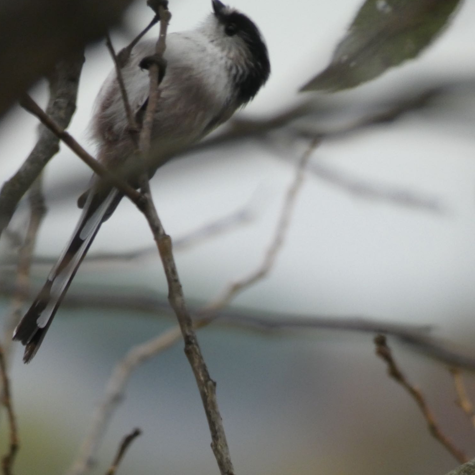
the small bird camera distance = 32 centimeters
